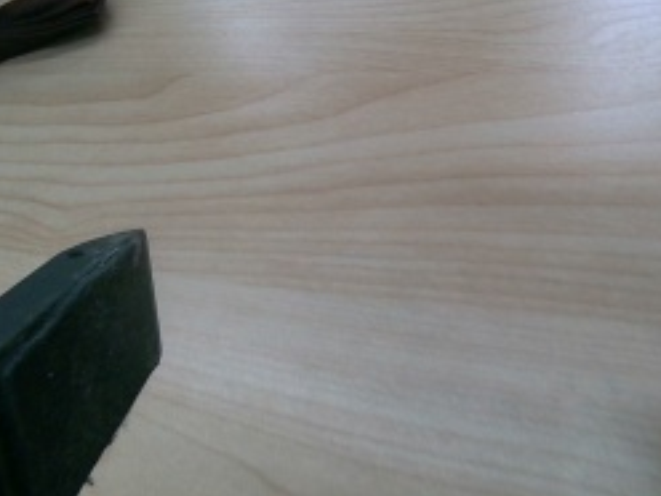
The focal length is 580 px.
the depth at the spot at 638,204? 139 mm
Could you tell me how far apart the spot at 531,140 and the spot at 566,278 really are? 46 mm
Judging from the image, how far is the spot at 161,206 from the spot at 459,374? 108 mm
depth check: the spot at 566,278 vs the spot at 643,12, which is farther the spot at 643,12
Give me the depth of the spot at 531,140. 160 mm
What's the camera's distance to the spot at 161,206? 186 mm
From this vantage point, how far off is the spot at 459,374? 129 mm
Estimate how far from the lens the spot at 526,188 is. 152 mm
